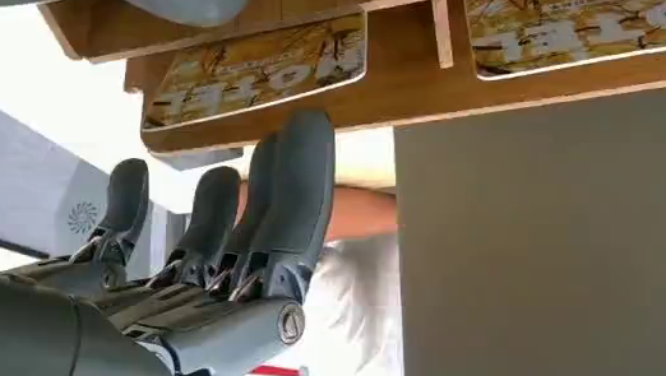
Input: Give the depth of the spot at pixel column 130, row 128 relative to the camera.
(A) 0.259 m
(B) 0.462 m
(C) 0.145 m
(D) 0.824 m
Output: B
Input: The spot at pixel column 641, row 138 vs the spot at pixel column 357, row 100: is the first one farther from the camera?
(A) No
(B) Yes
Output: B
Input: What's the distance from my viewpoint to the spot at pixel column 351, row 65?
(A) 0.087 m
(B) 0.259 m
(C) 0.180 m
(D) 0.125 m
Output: D
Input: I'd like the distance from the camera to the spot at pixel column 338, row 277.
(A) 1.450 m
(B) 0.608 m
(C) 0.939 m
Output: B
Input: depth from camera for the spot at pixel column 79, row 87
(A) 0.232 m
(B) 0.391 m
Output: B
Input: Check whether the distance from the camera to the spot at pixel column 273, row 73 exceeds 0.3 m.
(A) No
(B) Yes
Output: A
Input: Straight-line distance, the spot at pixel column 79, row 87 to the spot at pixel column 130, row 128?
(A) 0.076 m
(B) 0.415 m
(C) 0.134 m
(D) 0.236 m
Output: A
